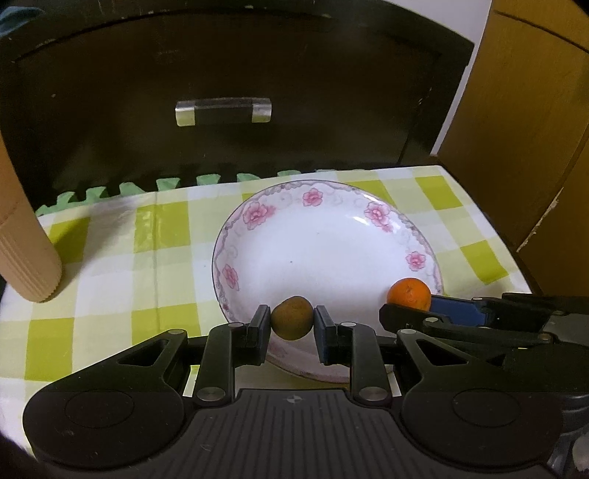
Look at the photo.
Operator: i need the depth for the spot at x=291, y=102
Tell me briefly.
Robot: The distance between the lens and the spot at x=291, y=102 is 25.2 cm.
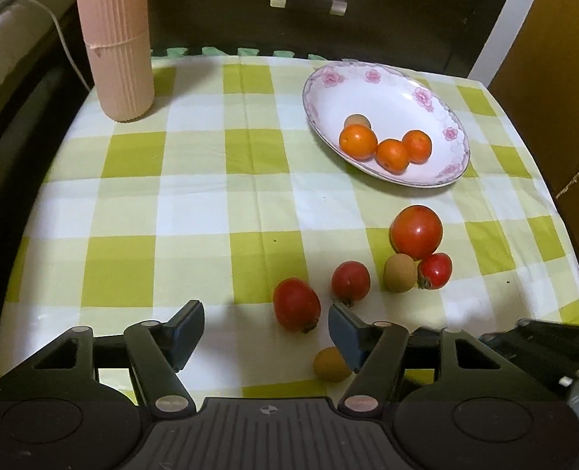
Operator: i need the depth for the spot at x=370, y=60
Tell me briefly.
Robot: The distance between the lens and the spot at x=370, y=60 is 39.7 cm.
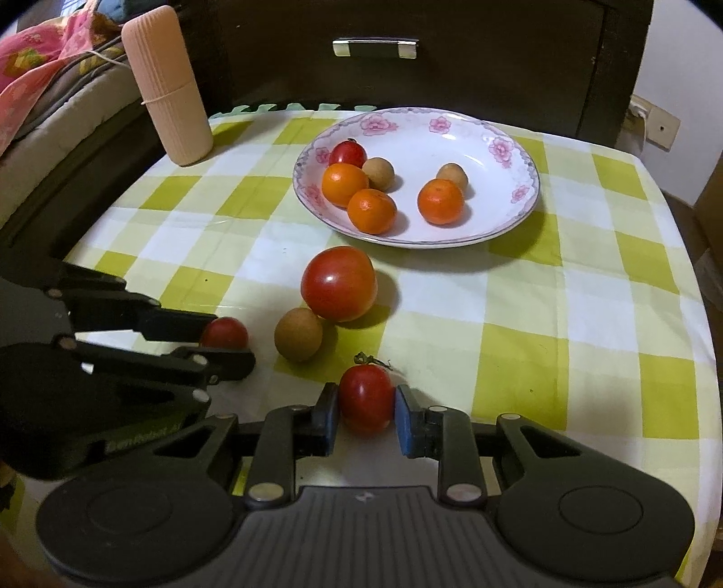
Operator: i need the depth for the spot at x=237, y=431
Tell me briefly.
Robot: The distance between the lens and the spot at x=237, y=431 is 8.6 cm.
